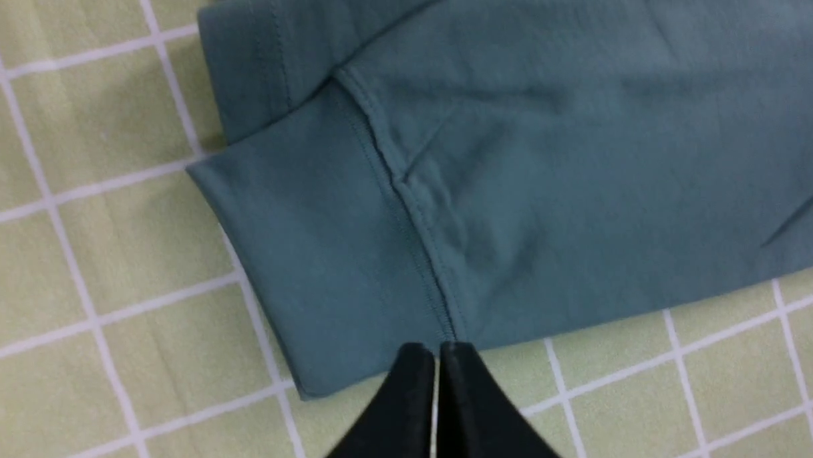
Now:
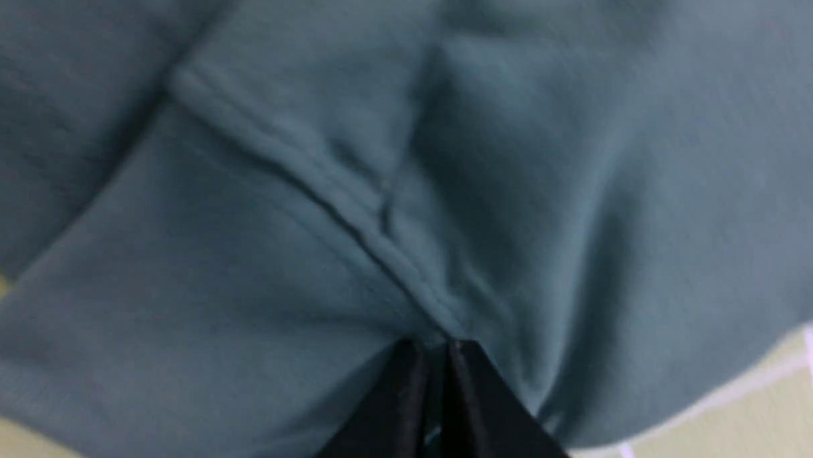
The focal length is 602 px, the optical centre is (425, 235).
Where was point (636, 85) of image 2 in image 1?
[577, 170]
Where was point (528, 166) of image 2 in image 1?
[524, 200]
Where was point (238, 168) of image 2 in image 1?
[388, 179]
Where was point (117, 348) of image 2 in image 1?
[308, 261]
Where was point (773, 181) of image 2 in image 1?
[648, 232]
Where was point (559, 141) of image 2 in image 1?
[539, 190]
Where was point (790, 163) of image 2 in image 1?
[657, 224]
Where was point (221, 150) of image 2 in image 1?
[382, 170]
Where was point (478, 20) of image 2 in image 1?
[506, 131]
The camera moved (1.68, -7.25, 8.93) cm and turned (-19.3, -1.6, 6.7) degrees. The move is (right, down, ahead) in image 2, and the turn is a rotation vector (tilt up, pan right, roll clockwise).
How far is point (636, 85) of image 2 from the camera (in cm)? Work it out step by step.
In image 1: (577, 170)
Lens distortion: small
Without the rotation = (577, 170) rotated by (19.3, 1.6, -6.7) degrees = (590, -74)
Shift in y = -74 - 85 = -159 px
Pixels from centre = -74 - 235 = -309 px
Depth = (focal length · move down - pixels from centre · move ahead) / shift = (602 · (-7.25) - (-309) · 8.93) / (-159) = (-4364.5 - (-2759.37)) / (-159) = -1605.13 / (-159) = 10.1 cm
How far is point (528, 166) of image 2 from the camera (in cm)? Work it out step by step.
In image 1: (524, 200)
Lens distortion: small
Without the rotation = (524, 200) rotated by (19.3, 1.6, -6.7) degrees = (533, -30)
Shift in y = -30 - 166 = -196 px
Pixels from centre = -30 - 235 = -265 px
Depth = (focal length · move down - pixels from centre · move ahead) / shift = (602 · (-7.25) - (-265) · 8.93) / (-196) = (-4364.5 - (-2366.45)) / (-196) = -1998.05 / (-196) = 10.2 cm
